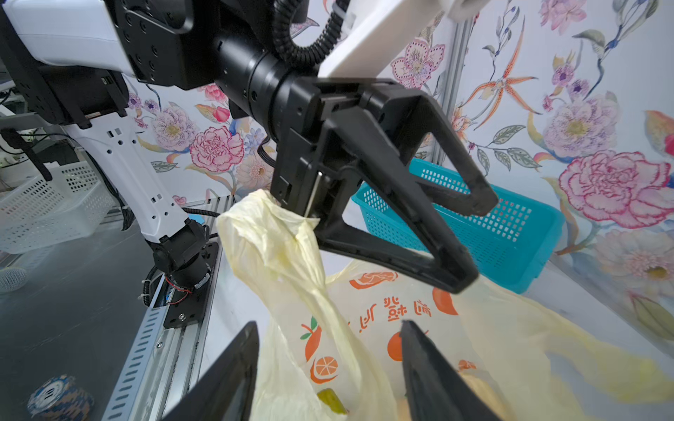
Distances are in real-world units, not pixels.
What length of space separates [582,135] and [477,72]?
31.2 cm

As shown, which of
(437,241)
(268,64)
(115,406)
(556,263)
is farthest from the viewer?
(556,263)

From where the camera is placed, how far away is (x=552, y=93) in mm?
494

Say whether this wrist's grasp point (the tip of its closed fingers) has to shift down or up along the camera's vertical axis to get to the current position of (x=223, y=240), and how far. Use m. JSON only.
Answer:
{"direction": "up", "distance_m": 0.032}

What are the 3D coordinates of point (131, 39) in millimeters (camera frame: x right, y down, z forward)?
(-134, -102, 159)

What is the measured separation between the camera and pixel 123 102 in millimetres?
328

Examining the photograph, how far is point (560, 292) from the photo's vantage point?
44.3 cm

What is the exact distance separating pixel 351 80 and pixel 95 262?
78.8 centimetres

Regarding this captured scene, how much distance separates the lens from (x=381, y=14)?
0.10 meters

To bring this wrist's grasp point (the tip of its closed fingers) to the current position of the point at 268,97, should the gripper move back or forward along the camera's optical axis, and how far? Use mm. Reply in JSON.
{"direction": "forward", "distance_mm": 47}

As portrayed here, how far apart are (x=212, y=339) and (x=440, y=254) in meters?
0.47

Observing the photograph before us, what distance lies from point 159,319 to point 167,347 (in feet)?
0.22

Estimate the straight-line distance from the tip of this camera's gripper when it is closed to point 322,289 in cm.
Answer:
1.7

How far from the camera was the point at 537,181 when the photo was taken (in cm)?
55.0

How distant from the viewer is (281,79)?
0.14 m

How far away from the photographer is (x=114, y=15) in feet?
0.52

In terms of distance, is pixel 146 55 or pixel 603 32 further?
pixel 603 32

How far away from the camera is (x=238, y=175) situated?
0.77 m

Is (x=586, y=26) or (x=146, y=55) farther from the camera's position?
(x=586, y=26)

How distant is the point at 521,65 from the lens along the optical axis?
0.55m

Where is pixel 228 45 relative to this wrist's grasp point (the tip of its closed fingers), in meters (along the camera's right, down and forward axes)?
(-0.067, -0.148, 0.061)

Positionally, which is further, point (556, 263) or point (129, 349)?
point (556, 263)

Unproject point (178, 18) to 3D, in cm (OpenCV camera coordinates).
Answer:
(-9.3, -10.6, 14.6)

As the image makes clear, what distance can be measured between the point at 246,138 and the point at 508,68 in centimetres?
71.6

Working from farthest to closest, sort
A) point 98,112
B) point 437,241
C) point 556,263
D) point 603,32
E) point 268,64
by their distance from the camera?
point 556,263, point 603,32, point 98,112, point 268,64, point 437,241

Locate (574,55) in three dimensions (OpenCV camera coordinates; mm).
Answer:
(469, -259, 448)

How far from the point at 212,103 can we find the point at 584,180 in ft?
2.87
